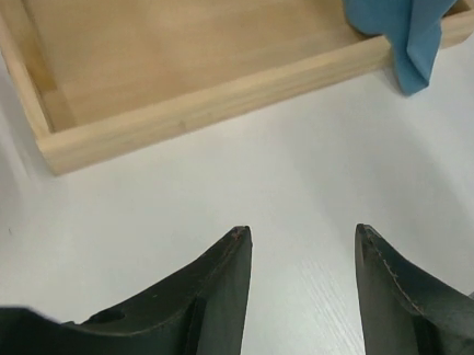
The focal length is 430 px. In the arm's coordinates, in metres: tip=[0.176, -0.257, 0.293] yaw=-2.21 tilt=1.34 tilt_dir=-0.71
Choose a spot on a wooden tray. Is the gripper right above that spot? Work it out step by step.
Wooden tray: pixel (138, 41)
Going straight down, the gripper lands at: (226, 333)
Gap right in the picture ≈ -0.126 m
Gap up in the picture ≈ 0.312 m
Picture right, in the arm's axes = (cos(yaw), sin(yaw)) = (cos(-2.21), sin(-2.21)) = (-0.597, -0.803)
Picture up, in the arm's axes = (-sin(yaw), cos(yaw)) = (0.803, -0.597)
Move = gap right × picture right + gap up × picture up = -0.126 × (-0.597, -0.803) + 0.312 × (0.803, -0.597) = (0.326, -0.085) m
New position = tip + move = (0.176, -0.257) + (0.326, -0.085) = (0.502, -0.342) m
Length of the move = √(0.326² + (-0.085)²) = 0.337 m
Lined up (within 0.02 m)? 0.337 ≥ 0.02, so no
